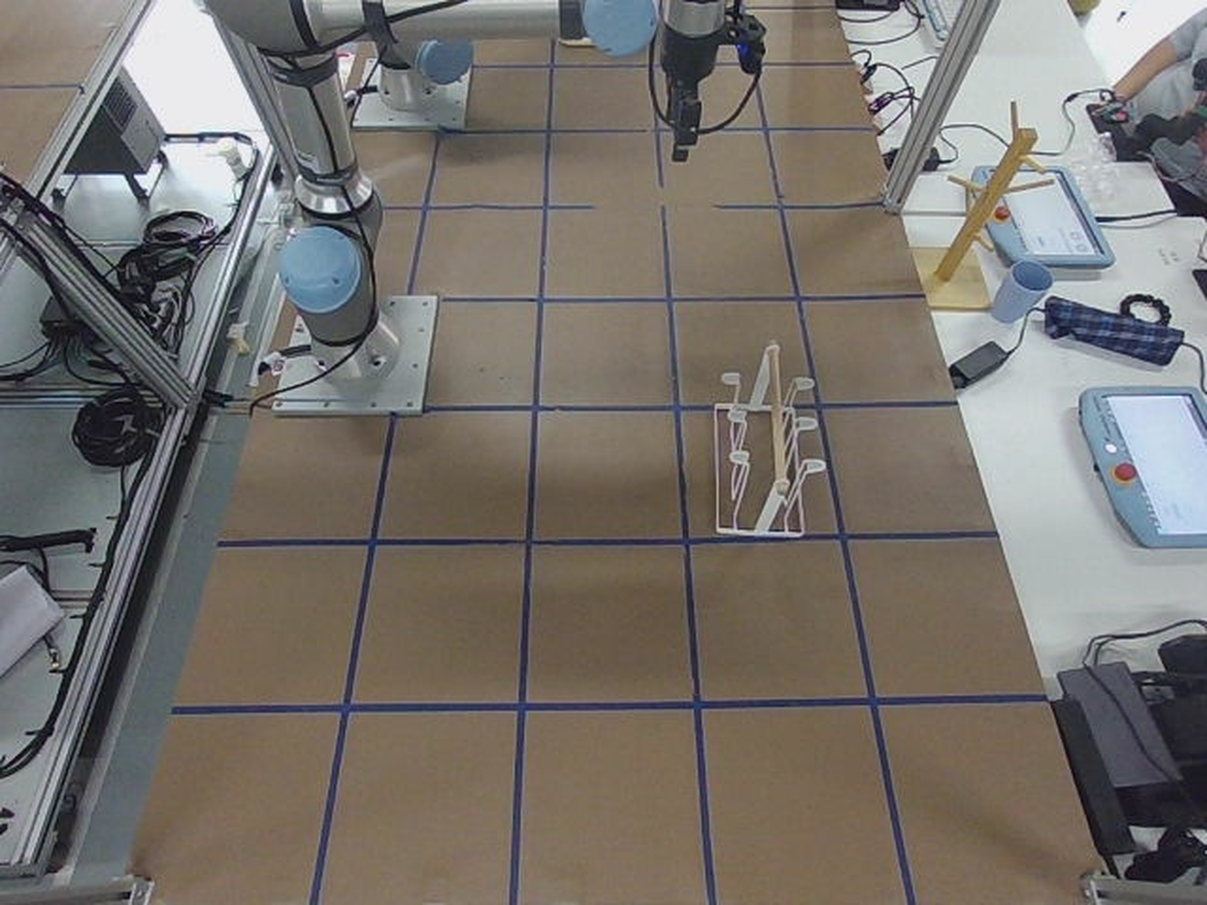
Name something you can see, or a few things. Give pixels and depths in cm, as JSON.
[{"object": "wooden mug tree", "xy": [953, 276], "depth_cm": 139.7}, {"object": "blue cup on desk", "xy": [1026, 281], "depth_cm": 130.6}, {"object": "black power adapter", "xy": [989, 355], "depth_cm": 129.4}, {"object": "blue plaid pouch", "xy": [1141, 329], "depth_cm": 129.6}, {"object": "white wire cup rack", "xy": [760, 472], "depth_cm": 110.9}]
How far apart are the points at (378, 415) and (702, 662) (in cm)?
66.1
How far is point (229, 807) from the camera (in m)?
0.89
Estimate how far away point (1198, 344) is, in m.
1.33
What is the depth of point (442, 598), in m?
1.02
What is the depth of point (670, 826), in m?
0.87
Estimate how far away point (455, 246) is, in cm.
136.2
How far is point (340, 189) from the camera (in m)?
1.05
